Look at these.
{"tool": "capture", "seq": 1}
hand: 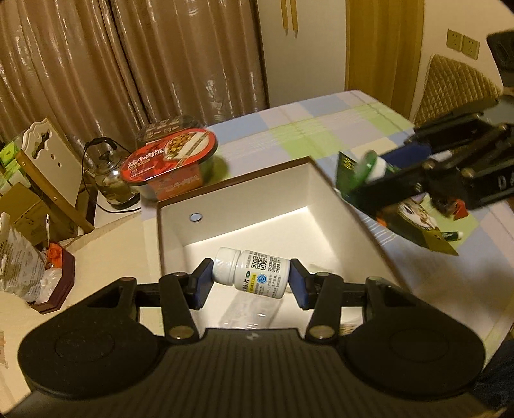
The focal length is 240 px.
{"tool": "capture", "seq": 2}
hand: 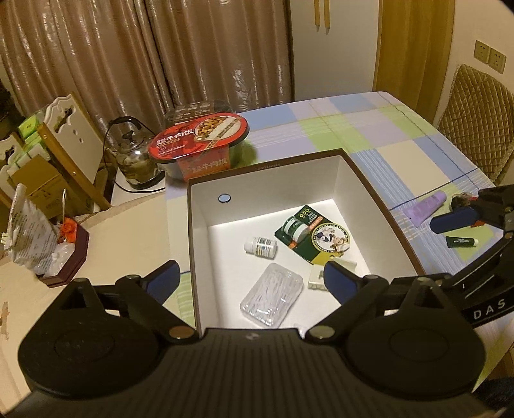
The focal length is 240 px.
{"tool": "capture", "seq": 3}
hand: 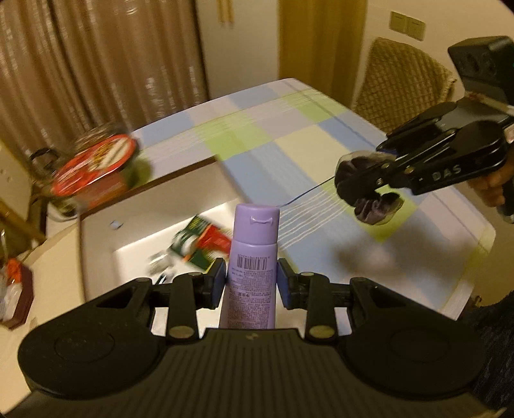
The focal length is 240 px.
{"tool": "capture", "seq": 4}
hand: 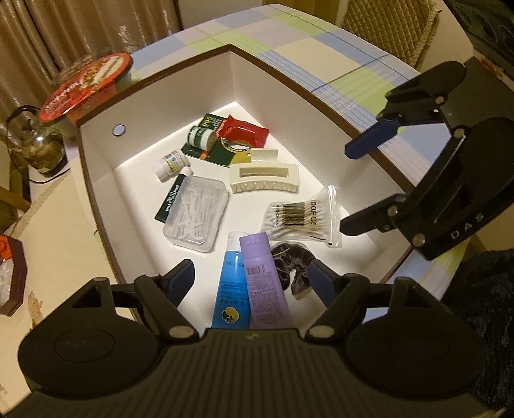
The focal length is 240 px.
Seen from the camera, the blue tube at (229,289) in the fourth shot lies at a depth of 9 inches.
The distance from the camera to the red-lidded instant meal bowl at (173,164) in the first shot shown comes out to 17 inches.
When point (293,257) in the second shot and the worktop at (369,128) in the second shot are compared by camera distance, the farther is the worktop at (369,128) in the second shot.
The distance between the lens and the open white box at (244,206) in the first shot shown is 15 inches.
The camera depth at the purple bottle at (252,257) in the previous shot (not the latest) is 5 inches.
